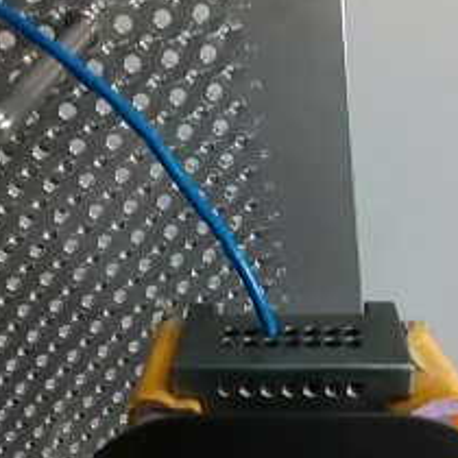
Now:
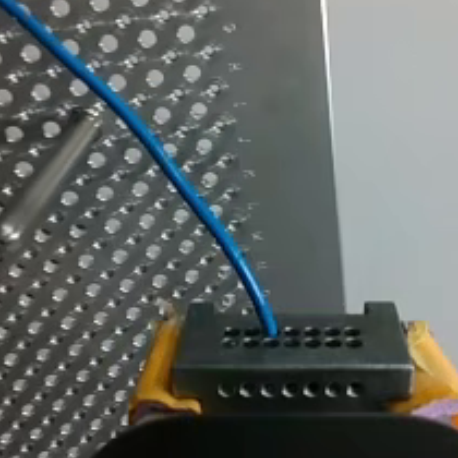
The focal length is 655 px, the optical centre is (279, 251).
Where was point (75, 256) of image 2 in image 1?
[75, 175]
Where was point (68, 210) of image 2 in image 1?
[66, 125]
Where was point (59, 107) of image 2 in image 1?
[54, 10]
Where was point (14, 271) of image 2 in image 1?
[12, 190]
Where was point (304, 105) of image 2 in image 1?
[315, 8]
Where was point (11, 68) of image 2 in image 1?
out of view
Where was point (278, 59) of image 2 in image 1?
out of view
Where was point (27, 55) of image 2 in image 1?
out of view
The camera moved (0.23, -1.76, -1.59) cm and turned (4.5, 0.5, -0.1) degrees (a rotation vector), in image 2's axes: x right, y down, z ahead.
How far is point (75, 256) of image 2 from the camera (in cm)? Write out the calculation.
Match in image 1: (75, 175)
Lens distortion: small
Without the rotation = (75, 175) rotated by (-4.5, -0.5, 0.1) degrees = (70, 226)
Shift in y = 226 − 256 = -30 px
Pixels from centre = 226 − 251 = -25 px
Depth = (focal length × move down − pixels from centre × move ahead) / shift = (655 × (-1.76) − (-25) × (-1.59)) / (-30) = (-1152.8 − 39.75) / (-30) = -1192.55 / (-30) = 39.8 cm
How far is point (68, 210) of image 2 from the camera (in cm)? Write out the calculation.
Match in image 1: (66, 125)
Lens distortion: small
Without the rotation = (66, 125) rotated by (-4.5, -0.5, 0.1) degrees = (62, 177)
Shift in y = 177 − 210 = -33 px
Pixels from centre = 177 − 251 = -74 px
Depth = (focal length × move down − pixels from centre × move ahead) / shift = (655 × (-1.76) − (-74) × (-1.59)) / (-33) = (-1152.8 − 117.66) / (-33) = -1270.46 / (-33) = 38.5 cm
